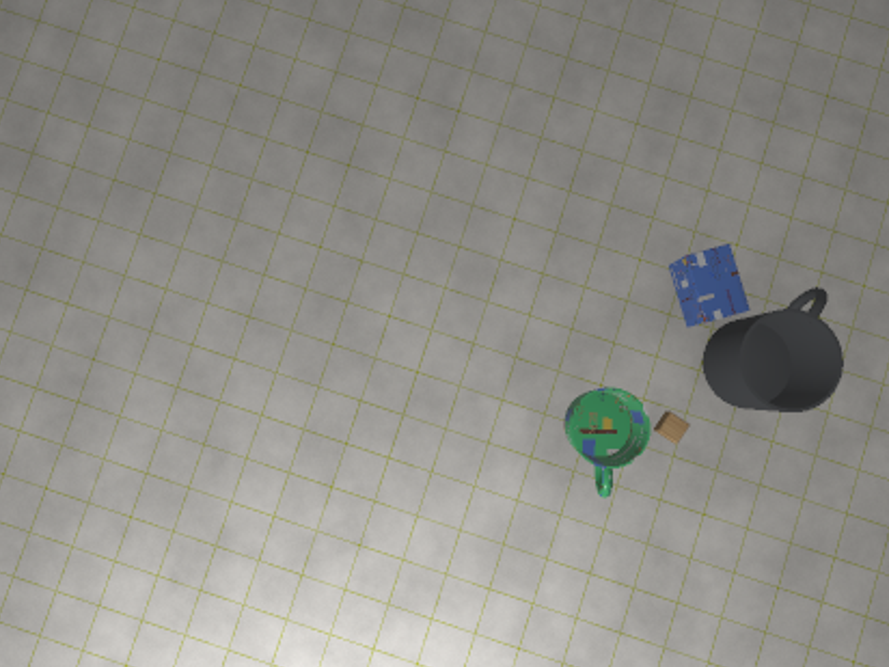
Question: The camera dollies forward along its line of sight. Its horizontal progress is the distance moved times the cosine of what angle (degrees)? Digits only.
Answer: 86

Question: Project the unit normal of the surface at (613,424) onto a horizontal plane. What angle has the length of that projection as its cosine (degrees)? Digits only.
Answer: 90

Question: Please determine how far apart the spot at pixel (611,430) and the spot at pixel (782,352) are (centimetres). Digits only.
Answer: 18.3

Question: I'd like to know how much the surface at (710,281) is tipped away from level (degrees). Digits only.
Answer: 0

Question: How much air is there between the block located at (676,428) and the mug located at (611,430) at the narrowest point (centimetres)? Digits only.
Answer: 1.9

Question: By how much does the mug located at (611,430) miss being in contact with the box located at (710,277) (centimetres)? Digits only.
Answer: 9.3

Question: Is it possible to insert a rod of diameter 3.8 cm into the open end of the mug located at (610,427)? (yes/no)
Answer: Yes.

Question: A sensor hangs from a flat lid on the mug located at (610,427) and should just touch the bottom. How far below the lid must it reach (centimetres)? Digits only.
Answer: 5.9

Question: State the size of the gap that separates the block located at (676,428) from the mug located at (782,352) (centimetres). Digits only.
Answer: 4.2

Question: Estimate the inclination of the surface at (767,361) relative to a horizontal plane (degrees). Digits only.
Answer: 0

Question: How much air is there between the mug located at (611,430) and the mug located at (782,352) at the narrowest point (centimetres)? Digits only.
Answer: 7.9

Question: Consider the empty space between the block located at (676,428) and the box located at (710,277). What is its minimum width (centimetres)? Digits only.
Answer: 8.4

